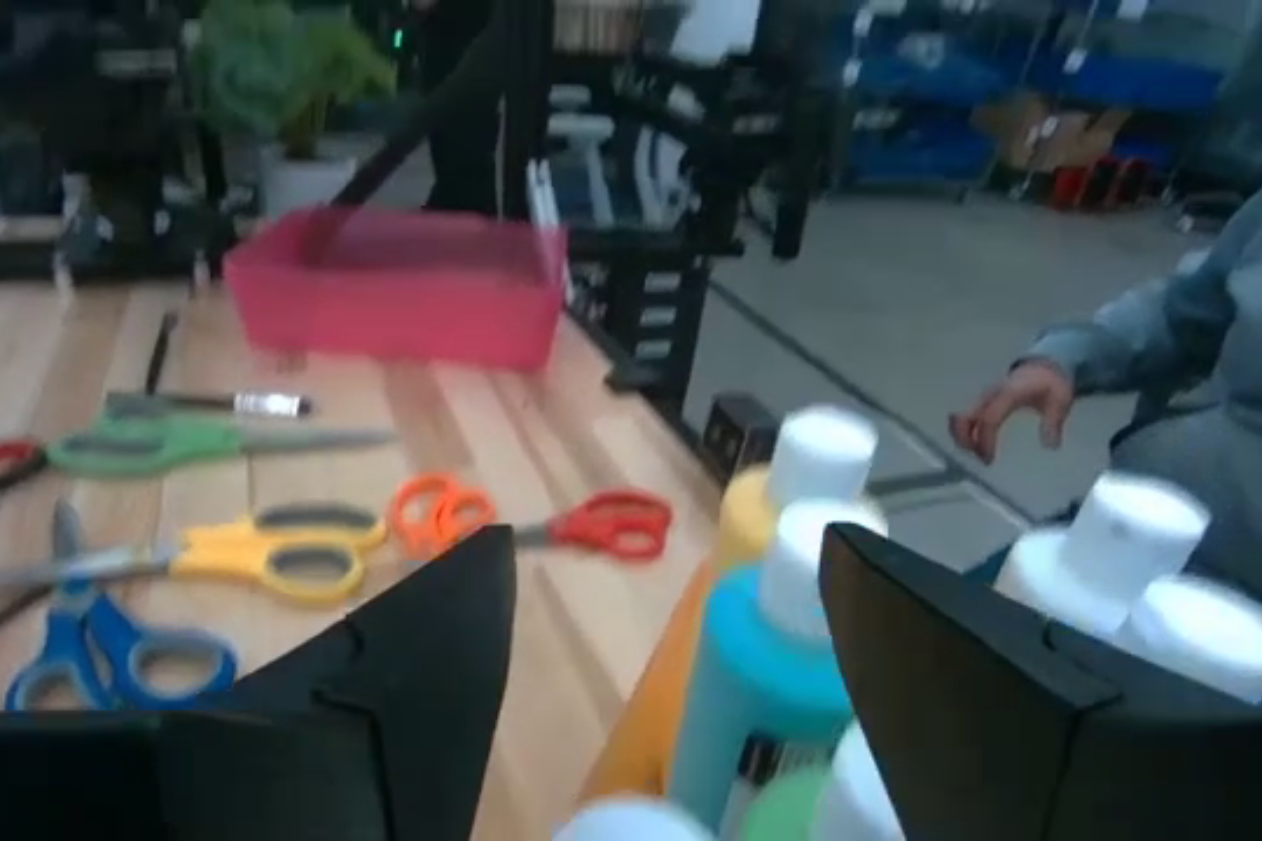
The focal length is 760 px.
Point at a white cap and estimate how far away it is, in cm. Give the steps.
Location: (828, 435)
Edge pixels: (772, 457), (872, 457)
Size in pixels = 872 − 772 = 100 px
Actual size ≈ 2.8 cm
Distance = focal length × actual size / size in pixels = 760 × 2.8 / 100 = 21.3 cm
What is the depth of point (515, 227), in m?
0.744
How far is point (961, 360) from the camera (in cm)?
300.3
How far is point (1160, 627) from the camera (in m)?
0.161
